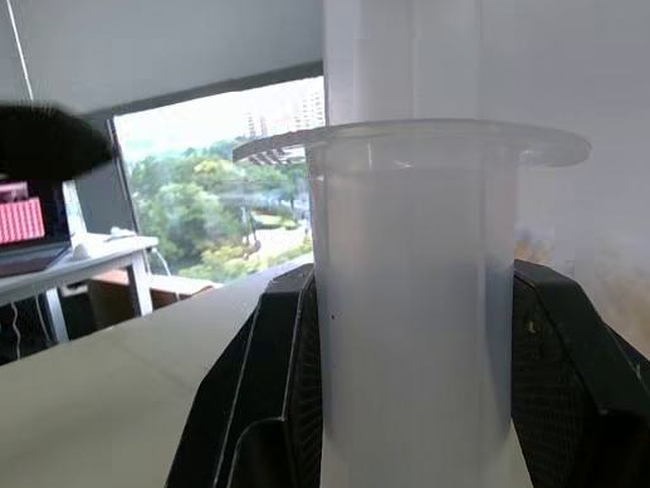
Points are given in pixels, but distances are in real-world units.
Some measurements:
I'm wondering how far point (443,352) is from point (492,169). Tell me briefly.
Estimated: 0.030m.

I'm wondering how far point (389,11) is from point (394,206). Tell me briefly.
Estimated: 0.032m.

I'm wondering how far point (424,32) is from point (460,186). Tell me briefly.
Estimated: 0.026m.

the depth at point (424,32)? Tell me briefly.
That's 0.080m.

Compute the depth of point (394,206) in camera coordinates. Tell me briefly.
It's roughly 0.077m from the lens.

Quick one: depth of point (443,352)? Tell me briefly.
Its depth is about 0.078m.

